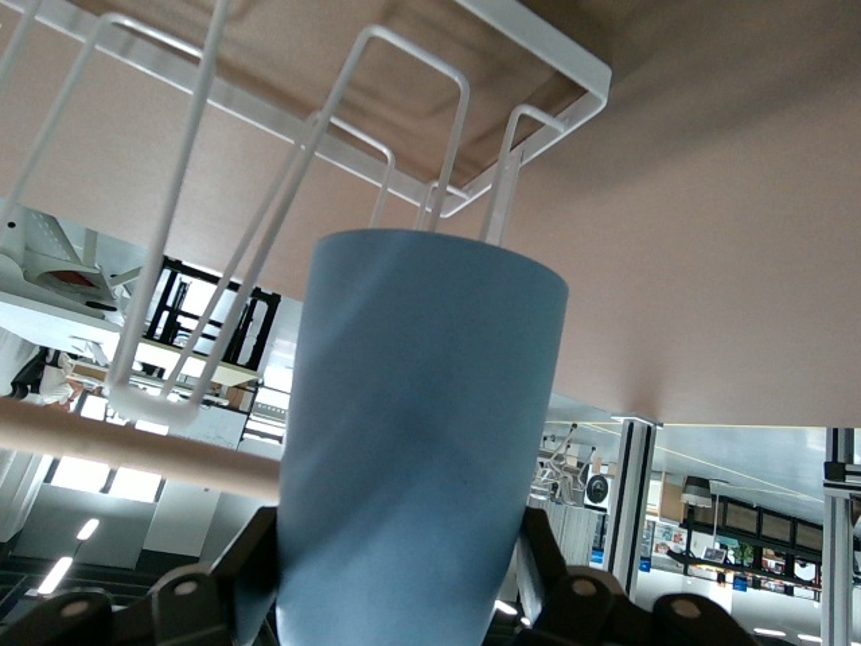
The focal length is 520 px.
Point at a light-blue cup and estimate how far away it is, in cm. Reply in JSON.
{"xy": [416, 444], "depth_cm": 11.7}
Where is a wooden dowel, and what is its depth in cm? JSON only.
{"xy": [133, 452], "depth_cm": 15.4}
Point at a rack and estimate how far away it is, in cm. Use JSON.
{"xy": [532, 38], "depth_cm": 17.2}
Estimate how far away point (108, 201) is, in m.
0.42
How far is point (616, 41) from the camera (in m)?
0.18
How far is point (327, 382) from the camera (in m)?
0.12
